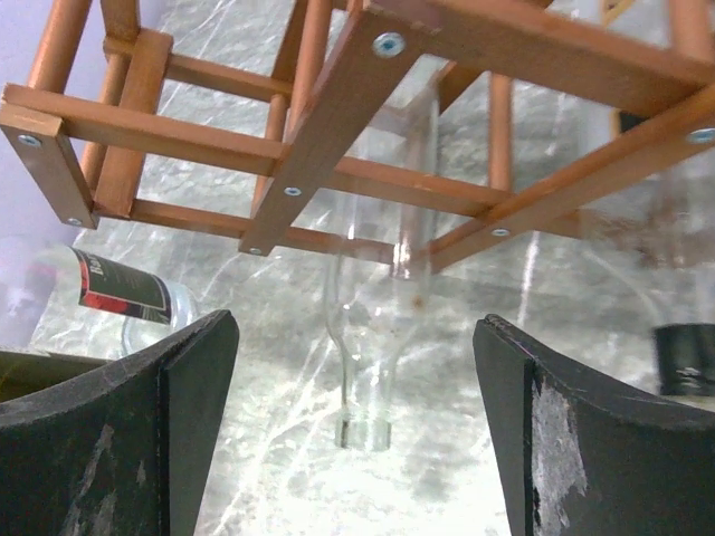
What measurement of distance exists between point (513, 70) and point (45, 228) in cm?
58.0

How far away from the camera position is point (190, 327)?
13.0 centimetres

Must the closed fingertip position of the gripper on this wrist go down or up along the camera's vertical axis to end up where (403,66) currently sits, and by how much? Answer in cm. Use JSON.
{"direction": "up", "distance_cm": 7.3}

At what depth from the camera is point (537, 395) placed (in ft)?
0.299

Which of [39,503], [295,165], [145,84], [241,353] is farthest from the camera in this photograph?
[241,353]

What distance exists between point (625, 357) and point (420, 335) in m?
0.126

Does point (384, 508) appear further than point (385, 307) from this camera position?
Yes

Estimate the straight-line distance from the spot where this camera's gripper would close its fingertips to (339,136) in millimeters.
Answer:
66

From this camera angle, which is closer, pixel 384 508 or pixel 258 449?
pixel 384 508

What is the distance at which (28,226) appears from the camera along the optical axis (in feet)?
1.782

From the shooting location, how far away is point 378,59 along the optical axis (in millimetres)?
129

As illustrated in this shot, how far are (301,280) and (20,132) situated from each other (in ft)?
0.756

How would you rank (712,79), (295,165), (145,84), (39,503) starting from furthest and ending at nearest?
(145,84)
(295,165)
(712,79)
(39,503)

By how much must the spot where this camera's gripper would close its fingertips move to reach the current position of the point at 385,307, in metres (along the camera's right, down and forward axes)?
(0.016, 0.004, 0.117)

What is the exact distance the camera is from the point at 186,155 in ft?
0.696

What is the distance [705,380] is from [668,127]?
101mm

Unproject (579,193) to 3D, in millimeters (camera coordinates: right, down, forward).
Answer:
(89, -30, 191)

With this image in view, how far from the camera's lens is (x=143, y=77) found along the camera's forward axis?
0.302 m

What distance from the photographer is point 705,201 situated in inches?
7.08

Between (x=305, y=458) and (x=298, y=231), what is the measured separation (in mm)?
165

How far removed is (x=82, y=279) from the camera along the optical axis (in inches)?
13.54

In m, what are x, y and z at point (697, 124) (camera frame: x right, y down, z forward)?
(0.103, -0.043, 0.141)

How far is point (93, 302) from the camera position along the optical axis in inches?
13.58

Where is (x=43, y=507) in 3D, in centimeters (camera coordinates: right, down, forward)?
(-4.2, 3.2, 6.6)

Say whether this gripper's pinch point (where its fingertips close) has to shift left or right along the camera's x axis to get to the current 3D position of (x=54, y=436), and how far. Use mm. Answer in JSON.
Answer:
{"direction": "left", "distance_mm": 41}

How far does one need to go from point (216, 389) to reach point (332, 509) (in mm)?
236

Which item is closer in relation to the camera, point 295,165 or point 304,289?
point 295,165
